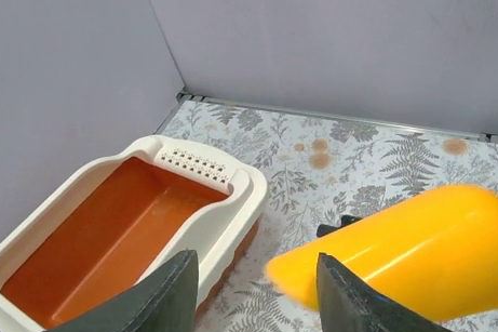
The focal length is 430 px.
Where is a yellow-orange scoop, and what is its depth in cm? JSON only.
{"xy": [453, 253], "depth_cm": 15.5}
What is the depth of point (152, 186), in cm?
77.0
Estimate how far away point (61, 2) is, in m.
0.68
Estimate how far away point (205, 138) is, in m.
0.88
